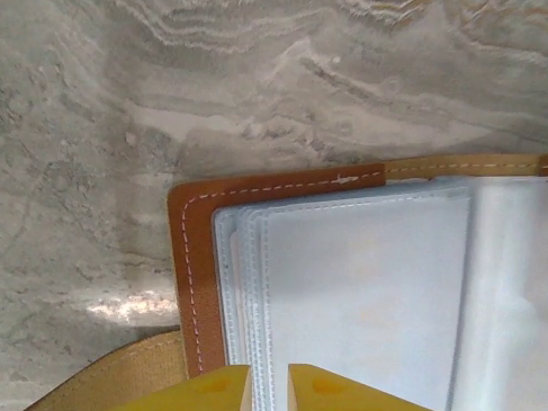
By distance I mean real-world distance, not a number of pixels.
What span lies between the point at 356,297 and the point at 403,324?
0.056 feet

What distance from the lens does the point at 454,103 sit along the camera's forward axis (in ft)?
0.40

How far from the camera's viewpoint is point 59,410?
0.371ft

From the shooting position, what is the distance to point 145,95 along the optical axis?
101mm

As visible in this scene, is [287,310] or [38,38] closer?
[38,38]

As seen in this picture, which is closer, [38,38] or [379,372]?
[38,38]

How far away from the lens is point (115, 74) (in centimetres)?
9.9

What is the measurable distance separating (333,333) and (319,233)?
3.0 centimetres

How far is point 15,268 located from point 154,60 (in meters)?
0.06

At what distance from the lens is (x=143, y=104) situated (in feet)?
0.33

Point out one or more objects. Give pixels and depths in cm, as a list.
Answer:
- tan strap (89,396): 11.4 cm

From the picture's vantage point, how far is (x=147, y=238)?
0.11 m

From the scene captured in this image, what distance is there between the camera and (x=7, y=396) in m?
0.11

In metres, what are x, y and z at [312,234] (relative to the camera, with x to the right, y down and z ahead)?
(0.009, 0.007, 0.109)

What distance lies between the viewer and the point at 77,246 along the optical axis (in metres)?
0.11

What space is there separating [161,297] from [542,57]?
12.4 centimetres

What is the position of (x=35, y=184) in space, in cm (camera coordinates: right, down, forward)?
(-5.5, -0.5, 10.1)
